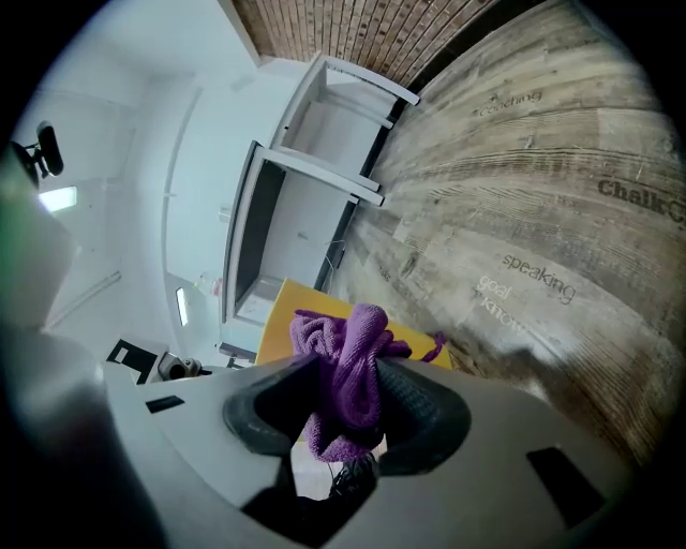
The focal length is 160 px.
Measured from the camera, the cloth seen at column 349, row 358 is 9.2cm away.
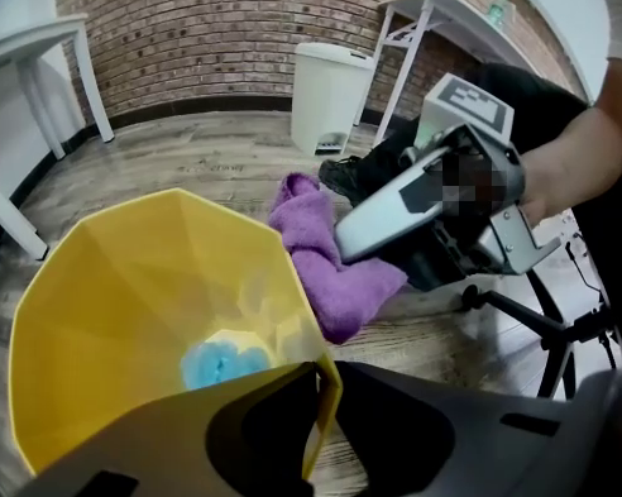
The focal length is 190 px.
Measured from the camera, the white pedal bin seen at column 330, row 96 is 56.5cm away.
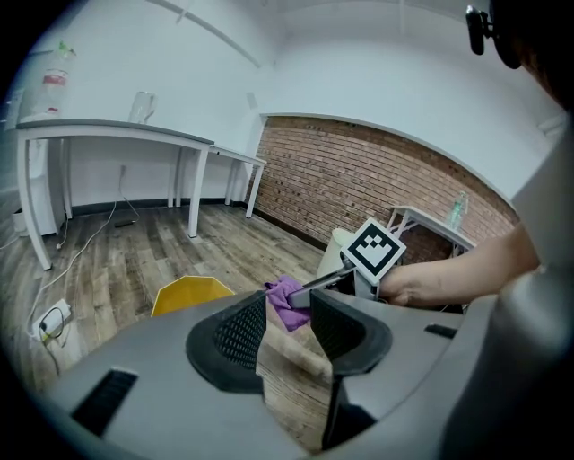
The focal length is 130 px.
Measured from the camera, the point at column 339, row 343 is 6.9cm away.
